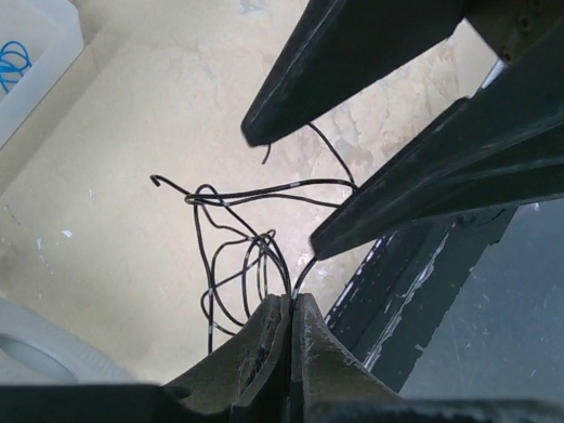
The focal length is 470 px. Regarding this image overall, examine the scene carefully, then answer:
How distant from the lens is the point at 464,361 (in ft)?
1.617

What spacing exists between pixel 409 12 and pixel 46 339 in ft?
1.065

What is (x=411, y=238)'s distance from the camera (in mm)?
487

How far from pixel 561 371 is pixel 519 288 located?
12.2cm

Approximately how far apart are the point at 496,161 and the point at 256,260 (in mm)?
346

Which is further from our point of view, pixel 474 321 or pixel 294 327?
pixel 474 321

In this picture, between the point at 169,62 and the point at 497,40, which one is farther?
the point at 169,62

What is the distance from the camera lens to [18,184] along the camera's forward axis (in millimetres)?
385

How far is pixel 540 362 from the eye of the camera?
1.722 feet

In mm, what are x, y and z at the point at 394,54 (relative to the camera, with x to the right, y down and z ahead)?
(32, -45, 132)

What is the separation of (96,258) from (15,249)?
0.059 meters

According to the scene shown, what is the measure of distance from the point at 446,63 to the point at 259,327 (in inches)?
19.51

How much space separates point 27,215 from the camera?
38.5cm

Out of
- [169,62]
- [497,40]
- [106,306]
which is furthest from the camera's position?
[169,62]

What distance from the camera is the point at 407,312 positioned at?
0.474 m

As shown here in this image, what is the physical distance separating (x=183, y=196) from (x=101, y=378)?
165 mm

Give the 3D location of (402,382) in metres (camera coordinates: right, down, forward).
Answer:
(0.124, 0.176, 0.466)

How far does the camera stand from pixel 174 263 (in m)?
0.416

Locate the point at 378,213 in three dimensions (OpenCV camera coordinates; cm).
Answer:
(2.3, 0.1, 10.8)

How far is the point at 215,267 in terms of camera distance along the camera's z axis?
16.82 inches

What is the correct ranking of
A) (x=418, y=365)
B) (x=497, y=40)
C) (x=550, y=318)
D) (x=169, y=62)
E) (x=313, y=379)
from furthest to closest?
(x=550, y=318) > (x=418, y=365) > (x=169, y=62) > (x=497, y=40) > (x=313, y=379)

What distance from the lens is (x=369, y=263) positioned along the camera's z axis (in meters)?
0.471
